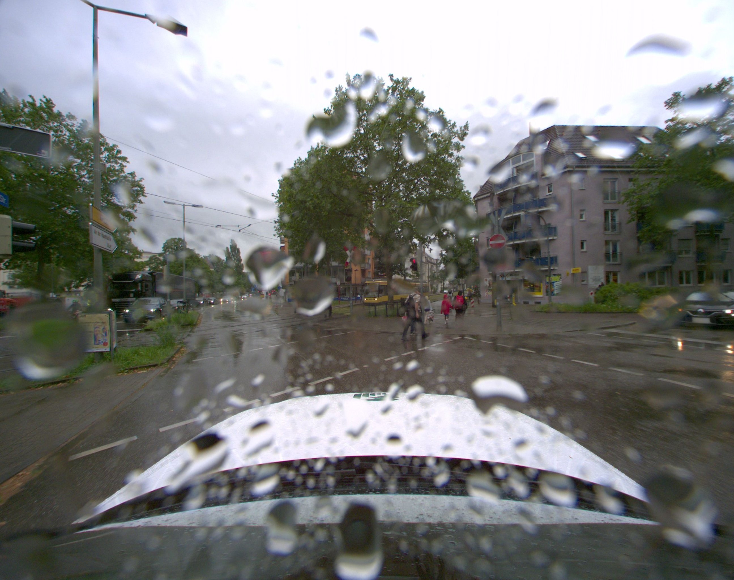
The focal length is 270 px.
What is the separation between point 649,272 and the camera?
24846 mm

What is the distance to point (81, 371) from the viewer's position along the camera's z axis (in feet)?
19.2

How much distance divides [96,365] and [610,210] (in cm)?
3435

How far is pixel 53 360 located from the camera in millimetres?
6633

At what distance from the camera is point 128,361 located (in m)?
6.47

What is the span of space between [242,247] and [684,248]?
4454cm

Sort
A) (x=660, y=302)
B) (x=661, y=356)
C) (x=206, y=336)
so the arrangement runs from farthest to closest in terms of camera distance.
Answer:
(x=660, y=302), (x=206, y=336), (x=661, y=356)

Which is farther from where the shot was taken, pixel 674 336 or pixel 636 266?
pixel 636 266

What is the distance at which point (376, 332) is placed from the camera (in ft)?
36.2

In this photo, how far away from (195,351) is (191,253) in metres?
68.7

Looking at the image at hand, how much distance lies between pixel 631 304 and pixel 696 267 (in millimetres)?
15903

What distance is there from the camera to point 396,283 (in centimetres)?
3728

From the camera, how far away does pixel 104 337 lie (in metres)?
6.23

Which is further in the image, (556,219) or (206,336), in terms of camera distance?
(556,219)

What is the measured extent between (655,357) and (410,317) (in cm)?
574

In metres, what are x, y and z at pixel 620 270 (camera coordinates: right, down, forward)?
(22.32, -1.55, 24.64)

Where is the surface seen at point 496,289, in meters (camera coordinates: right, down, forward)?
(13.58, 0.09, 30.00)

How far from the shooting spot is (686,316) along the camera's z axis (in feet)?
34.2

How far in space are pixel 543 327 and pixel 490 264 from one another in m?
3.14

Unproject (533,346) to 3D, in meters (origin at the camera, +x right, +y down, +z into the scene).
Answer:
(4.33, 1.54, 7.37)

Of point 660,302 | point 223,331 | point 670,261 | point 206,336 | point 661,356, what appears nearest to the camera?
point 661,356

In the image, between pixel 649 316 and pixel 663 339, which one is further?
pixel 649 316

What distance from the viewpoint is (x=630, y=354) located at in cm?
629
